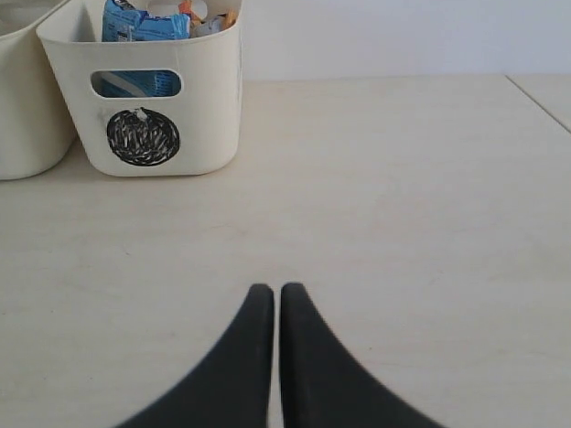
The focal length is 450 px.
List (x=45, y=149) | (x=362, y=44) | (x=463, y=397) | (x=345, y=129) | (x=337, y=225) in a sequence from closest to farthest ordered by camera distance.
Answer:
1. (x=463, y=397)
2. (x=337, y=225)
3. (x=45, y=149)
4. (x=345, y=129)
5. (x=362, y=44)

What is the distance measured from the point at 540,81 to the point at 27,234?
26.64 inches

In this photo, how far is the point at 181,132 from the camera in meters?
0.43

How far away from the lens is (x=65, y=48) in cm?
37.0

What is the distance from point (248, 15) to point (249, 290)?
42.1 centimetres

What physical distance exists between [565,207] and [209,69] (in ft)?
1.14

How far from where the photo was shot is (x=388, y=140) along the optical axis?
52.5 centimetres

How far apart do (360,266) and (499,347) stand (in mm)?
110

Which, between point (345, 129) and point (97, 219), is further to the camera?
point (345, 129)

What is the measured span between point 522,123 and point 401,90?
0.534 ft

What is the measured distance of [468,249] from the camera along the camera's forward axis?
379mm

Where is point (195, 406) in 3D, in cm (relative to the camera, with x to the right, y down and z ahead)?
(-1.3, 2.7, 6.5)

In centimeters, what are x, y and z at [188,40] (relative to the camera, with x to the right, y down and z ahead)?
(-8.0, -14.4, 37.0)

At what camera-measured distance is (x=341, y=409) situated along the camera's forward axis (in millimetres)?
65

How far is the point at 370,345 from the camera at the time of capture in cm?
30.9

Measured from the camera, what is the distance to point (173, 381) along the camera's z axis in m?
0.29

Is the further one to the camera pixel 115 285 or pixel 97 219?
pixel 97 219

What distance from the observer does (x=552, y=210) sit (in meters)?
0.42

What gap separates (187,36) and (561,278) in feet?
1.23

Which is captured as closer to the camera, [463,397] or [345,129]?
[463,397]

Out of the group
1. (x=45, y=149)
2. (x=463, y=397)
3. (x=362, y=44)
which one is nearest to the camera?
(x=463, y=397)

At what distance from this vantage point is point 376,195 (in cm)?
44.1

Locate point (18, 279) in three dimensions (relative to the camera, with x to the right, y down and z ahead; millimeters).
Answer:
(-211, 52, 361)
